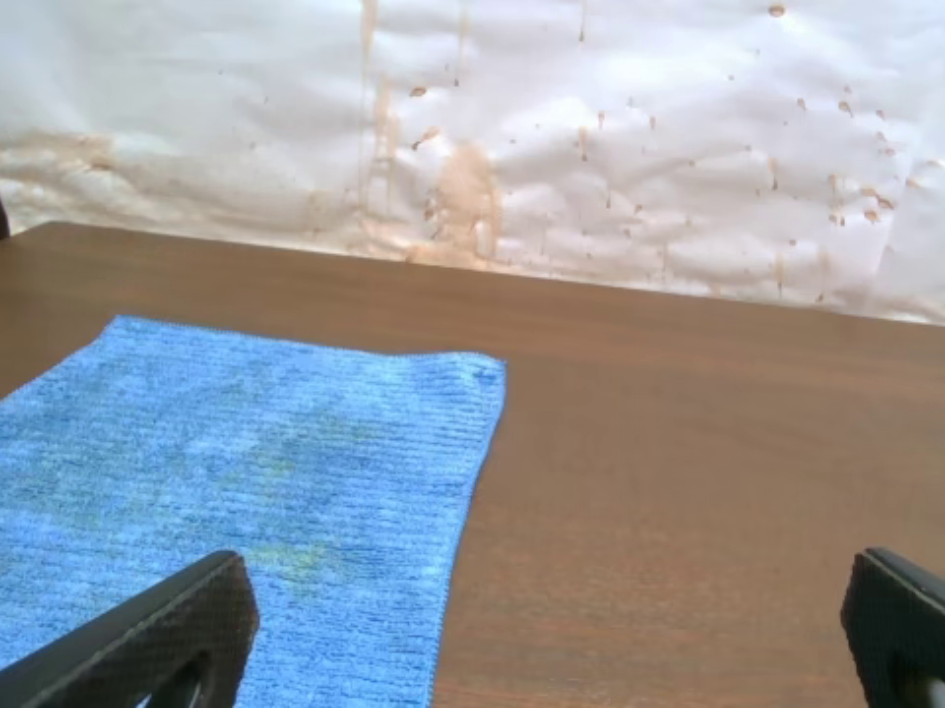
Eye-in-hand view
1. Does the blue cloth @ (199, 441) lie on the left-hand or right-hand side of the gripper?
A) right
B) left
B)
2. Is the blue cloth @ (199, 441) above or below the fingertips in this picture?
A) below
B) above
B)
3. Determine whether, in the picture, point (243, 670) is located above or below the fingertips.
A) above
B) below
B)
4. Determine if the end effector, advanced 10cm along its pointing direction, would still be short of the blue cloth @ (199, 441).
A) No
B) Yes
B)
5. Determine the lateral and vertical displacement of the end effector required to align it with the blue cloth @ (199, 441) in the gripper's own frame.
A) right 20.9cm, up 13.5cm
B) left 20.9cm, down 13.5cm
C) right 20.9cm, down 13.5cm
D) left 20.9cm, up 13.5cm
B)
